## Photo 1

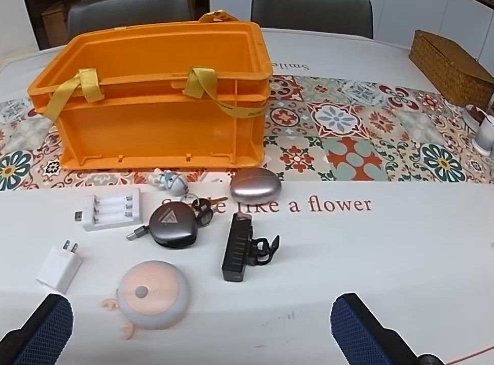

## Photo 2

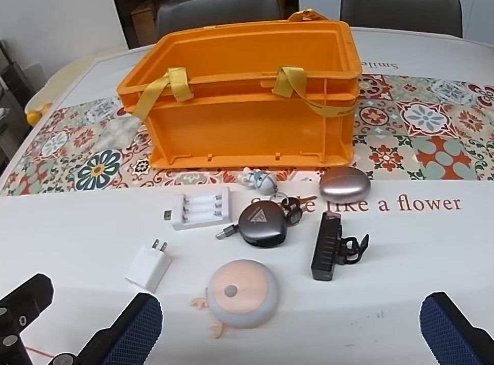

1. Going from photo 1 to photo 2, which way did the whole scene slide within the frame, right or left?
Right.
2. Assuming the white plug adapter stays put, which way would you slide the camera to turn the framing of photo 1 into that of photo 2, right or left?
Left.
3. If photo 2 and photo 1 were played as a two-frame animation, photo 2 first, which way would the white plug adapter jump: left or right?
Left.
